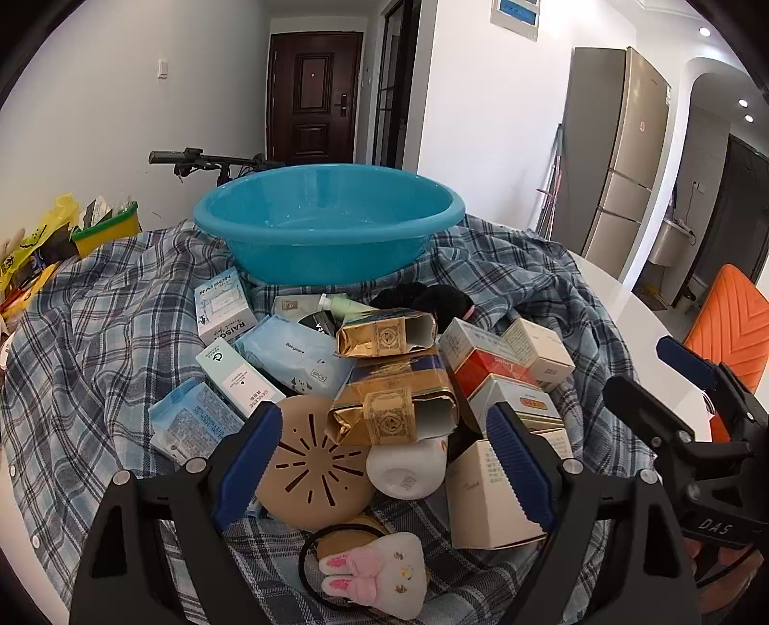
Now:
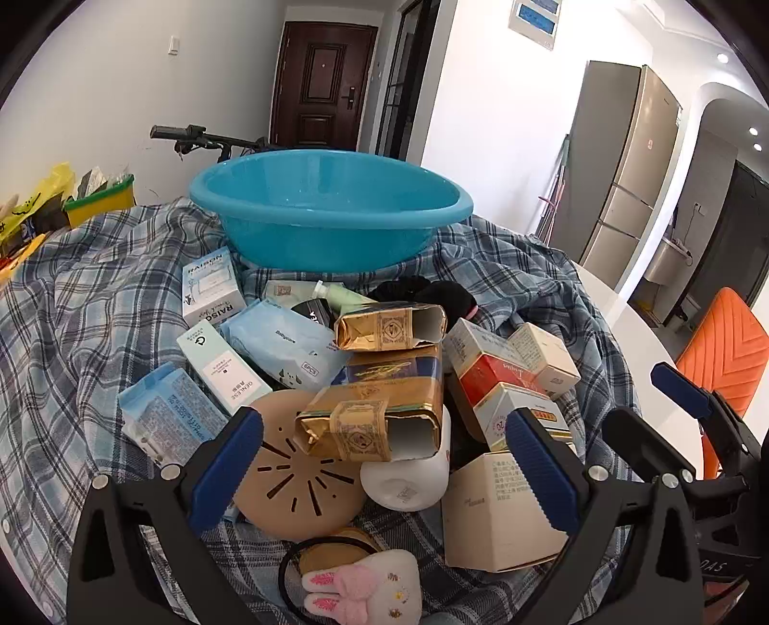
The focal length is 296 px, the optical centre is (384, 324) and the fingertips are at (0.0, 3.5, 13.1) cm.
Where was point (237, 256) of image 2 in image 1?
[245, 275]
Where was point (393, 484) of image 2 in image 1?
[395, 474]
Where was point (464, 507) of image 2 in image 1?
[463, 491]
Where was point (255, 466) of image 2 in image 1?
[273, 463]
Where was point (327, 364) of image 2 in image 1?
[334, 370]
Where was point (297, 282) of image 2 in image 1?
[303, 296]
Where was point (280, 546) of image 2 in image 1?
[299, 537]
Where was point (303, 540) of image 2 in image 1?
[320, 529]
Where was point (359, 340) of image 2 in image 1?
[359, 347]
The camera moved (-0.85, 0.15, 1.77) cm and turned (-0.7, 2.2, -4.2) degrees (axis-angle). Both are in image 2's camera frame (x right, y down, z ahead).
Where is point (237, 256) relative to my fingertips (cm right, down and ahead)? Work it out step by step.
Same point in image 1: (245, 275)
Lens distortion: too large to triangulate
Depth by eye ≈ 29.0 cm
Right of the camera ≈ -16.1 cm
Down from the camera ≈ -7.5 cm
Offset = (right, down, depth) − fingertips = (-16.1, -7.5, 29.0) − (0.0, 3.5, 13.1) = (-16.1, -11.0, 15.9) cm
Between the fingers? no
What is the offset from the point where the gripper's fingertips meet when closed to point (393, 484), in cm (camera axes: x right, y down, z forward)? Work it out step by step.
Same point in image 1: (395, 474)
Lens distortion: significant, but it mostly cancels in the depth
Corrected for the turn = (395, 474) rotated by (0.7, -2.2, 4.2) degrees = (373, 469)
Disparity in x = 373 − 393 = -20 px
Pixels from centre = 373 − 384 = -11 px
Depth = (focal length × move right − pixels from centre × move ahead) ÷ disparity = (296 × (-0.85) − (-11) × 1.77) ÷ (-20) = (-251.6 − (-19.47)) ÷ (-20) = -232.13 ÷ (-20) = 11.6 cm
Right of the camera ≈ 0.4 cm
Down from the camera ≈ 7.0 cm
Offset = (right, down, depth) − fingertips = (0.4, 7.0, 11.6) − (0.0, 3.5, 13.1) = (0.4, 3.5, -1.5) cm
Between the fingers? no
